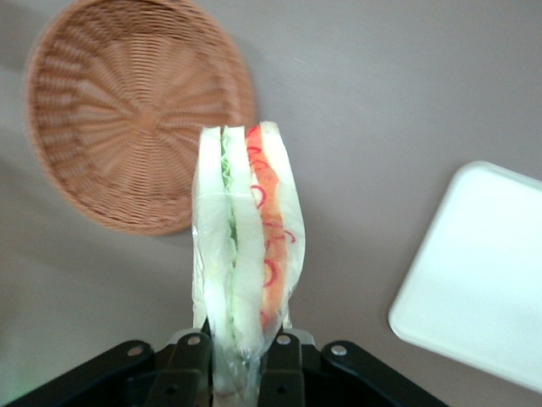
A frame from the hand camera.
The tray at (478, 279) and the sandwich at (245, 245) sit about 0.43 m from each other.
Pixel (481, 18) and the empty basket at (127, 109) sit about 0.46 m from each other.
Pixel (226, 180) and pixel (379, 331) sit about 0.41 m from each other.
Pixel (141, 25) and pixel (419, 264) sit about 0.48 m from each other.
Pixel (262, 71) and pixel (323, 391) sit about 0.40 m from each other.
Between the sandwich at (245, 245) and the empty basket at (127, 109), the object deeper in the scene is the empty basket.
